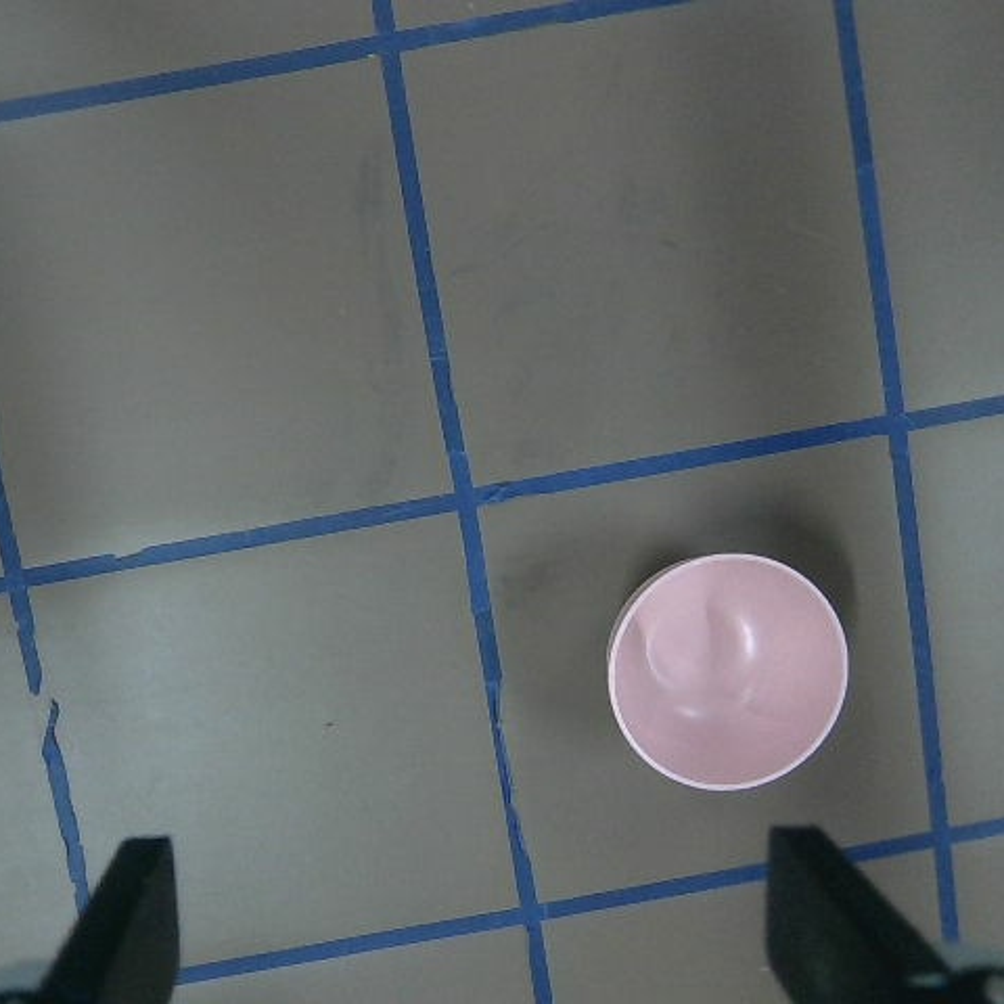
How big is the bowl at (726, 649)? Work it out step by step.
Physical size ≈ 11.7 cm
Opposite edges: (609, 672), (846, 672)
Size in the image = 846 - 609 = 237 px
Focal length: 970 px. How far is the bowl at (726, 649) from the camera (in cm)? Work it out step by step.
Distance = focal length × physical size / size in the image = 970 × 11.7 / 237 = 47.9 cm
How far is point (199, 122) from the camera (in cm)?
49.7
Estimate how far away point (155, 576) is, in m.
0.521
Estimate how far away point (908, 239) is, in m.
0.514
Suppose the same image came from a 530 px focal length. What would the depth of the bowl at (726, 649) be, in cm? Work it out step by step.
Distance = focal length × physical size / size in the image = 530 × 11.7 / 237 = 26.2 cm
